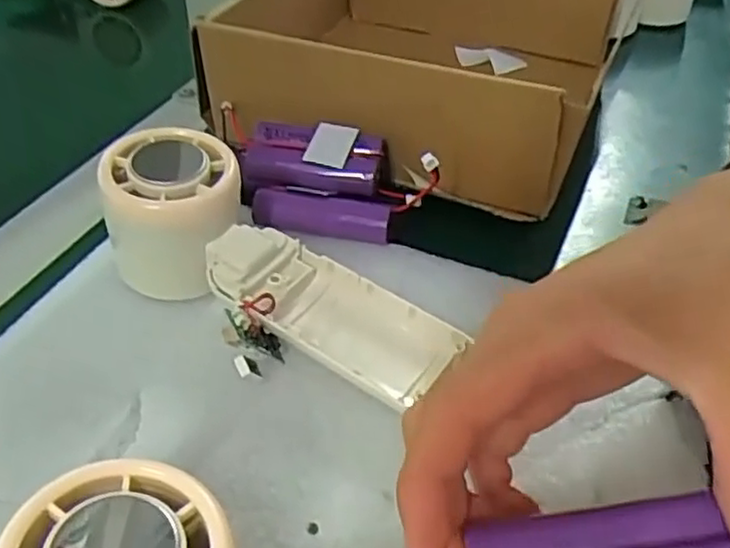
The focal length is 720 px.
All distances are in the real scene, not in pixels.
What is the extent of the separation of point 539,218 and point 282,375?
16.4 cm

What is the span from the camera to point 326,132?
361 millimetres

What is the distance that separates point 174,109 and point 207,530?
33.4 cm

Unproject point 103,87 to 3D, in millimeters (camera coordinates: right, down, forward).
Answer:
(-233, -166, 638)

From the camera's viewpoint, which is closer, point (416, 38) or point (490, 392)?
point (490, 392)

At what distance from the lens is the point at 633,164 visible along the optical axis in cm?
42.3

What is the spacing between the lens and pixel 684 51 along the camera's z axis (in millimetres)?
541

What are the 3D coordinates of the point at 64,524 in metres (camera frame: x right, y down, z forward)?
(-0.073, 0.061, 0.174)

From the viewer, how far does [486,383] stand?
0.176m

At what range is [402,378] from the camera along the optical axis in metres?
0.273

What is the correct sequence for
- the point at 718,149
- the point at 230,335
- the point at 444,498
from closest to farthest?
1. the point at 444,498
2. the point at 230,335
3. the point at 718,149

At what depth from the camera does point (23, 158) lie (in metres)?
0.674

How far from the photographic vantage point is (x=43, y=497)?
0.180m

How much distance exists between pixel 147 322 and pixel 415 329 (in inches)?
4.44

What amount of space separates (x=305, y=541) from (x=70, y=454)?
0.295ft

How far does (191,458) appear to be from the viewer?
0.825 ft

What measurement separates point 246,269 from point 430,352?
80mm

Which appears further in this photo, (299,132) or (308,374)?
(299,132)

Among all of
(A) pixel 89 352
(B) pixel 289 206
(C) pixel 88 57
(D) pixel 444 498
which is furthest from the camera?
(C) pixel 88 57

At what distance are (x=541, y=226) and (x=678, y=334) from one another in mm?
191

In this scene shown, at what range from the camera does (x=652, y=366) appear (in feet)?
0.589

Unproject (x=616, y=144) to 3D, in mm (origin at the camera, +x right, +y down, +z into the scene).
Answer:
(154, -79, 438)
